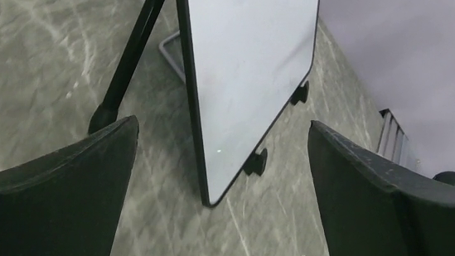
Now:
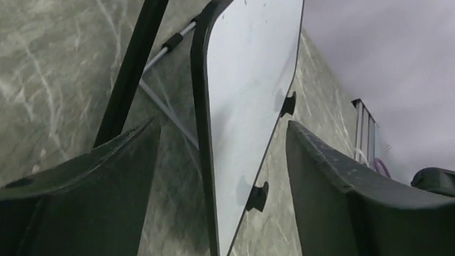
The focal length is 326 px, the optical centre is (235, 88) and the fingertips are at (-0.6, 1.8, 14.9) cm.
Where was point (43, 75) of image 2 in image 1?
[83, 30]
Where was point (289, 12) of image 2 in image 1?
out of view
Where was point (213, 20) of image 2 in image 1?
out of view
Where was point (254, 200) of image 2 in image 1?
[252, 164]
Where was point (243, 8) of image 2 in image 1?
out of view
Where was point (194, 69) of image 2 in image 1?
[178, 6]
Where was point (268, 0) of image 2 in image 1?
out of view
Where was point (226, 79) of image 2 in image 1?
[209, 20]
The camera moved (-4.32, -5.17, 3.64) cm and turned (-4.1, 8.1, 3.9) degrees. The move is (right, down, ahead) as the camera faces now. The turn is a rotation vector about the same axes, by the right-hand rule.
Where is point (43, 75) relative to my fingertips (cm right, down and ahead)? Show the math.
Same point in image 1: (83, 30)
Lens distortion: small
Without the rotation = (83, 30) rotated by (4.1, -8.1, -3.9) degrees = (15, 13)
Disparity in y = 13 - 75 = -62 px
Pixels from centre = 13 - 88 = -75 px
Depth = (focal length * move down - pixels from centre * move ahead) / disparity = (326 * (-5.17) - (-75) * 3.64) / (-62) = (-1685.42 - (-273)) / (-62) = -1412.42 / (-62) = 22.8 cm
Right of the camera = (x - centre x) * depth / focal length = (43 - 235) * 22.8 / 326 = -13.4 cm
Down from the camera = (y - centre y) * depth / focal length = (75 - 88) * 22.8 / 326 = -0.9 cm
Offset = (right, down, depth) - fingertips = (-13.4, -0.9, 22.8) - (-0.6, 1.8, 14.9) = (-12.8, -2.7, 7.9) cm
Would closing now pinch that exact spot? no
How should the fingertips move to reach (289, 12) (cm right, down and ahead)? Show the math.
Same point in image 1: out of view, so can't triangulate
Depth by eye: about 31.6 cm
Right of the camera = (x - centre x) * depth / focal length = (289 - 235) * 31.6 / 326 = 5.2 cm
Down from the camera = (y - centre y) * depth / focal length = (12 - 88) * 31.6 / 326 = -7.4 cm
Offset = (right, down, depth) - fingertips = (5.2, -7.4, 31.6) - (-0.6, 1.8, 14.9) = (5.8, -9.2, 16.7) cm
Would closing now pinch that exact spot? no
